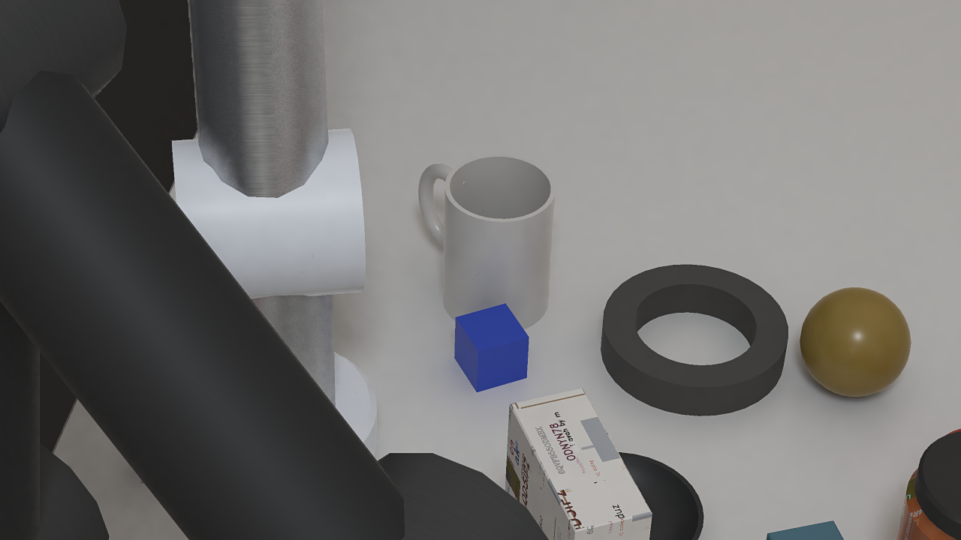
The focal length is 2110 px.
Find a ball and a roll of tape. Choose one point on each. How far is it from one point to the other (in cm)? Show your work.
Ball: at (855, 342), depth ~ 125.5 cm
Roll of tape: at (687, 379), depth ~ 127.2 cm
Offset across the image ~ 10.1 cm
Depth offset = 127.2 - 125.5 = 1.7 cm
Total distance = sqrt(offset across the image**2 + depth offset**2) = sqrt(10.1**2 + 1.7**2) = 10.2 cm
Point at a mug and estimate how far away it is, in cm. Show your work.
Position in the image: (492, 245)
Edge pixels: (479, 310), (489, 154)
Apparent size = sqrt((489 - 479)**2 + (310 - 154)**2) = 156 px
True size ~ 9.8 cm
Depth = focal length * true size / apparent size = 2110 * 9.8 / 156 = 132.6 cm
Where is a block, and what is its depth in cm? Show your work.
Position in the image: (491, 347)
Edge pixels: (481, 310), (502, 384)
Apparent size = sqrt((502 - 481)**2 + (384 - 310)**2) = 77 px
True size ~ 4.7 cm
Depth = focal length * true size / apparent size = 2110 * 4.7 / 77 = 128.8 cm
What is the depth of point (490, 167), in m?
1.330
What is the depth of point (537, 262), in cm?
130.9
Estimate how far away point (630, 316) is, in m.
1.315
